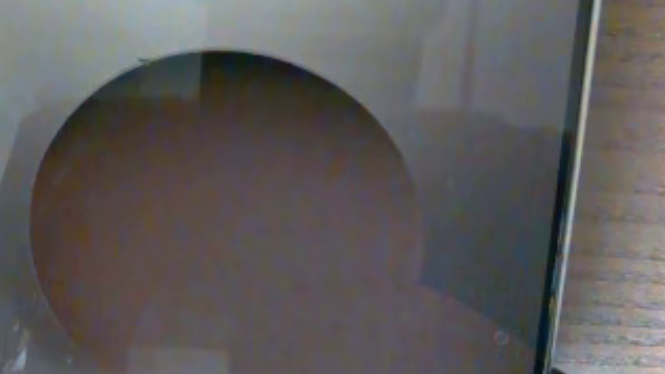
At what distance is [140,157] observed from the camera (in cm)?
7.6

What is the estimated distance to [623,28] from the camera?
0.084 m

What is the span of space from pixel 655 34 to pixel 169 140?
0.058 meters

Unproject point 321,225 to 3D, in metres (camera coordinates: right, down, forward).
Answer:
(-0.002, 0.004, 0.081)

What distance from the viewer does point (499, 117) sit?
7.8 cm

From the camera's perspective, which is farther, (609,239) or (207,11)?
(609,239)

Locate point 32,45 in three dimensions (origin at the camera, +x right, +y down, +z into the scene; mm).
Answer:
(-32, -15, 70)

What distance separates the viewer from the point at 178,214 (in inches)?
3.11

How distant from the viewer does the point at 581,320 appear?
9.7 cm

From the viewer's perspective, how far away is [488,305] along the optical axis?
86mm

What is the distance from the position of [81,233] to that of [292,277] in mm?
26

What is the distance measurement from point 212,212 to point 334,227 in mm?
14

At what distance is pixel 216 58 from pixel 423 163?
26 millimetres

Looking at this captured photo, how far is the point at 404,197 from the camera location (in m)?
0.081

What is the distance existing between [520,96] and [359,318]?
32mm

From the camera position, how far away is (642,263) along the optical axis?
0.095m

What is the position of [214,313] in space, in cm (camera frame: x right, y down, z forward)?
(-1.5, 1.6, 8.4)

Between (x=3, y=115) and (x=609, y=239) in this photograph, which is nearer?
(x=3, y=115)

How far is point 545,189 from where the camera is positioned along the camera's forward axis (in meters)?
0.082

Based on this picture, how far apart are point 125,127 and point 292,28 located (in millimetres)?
22
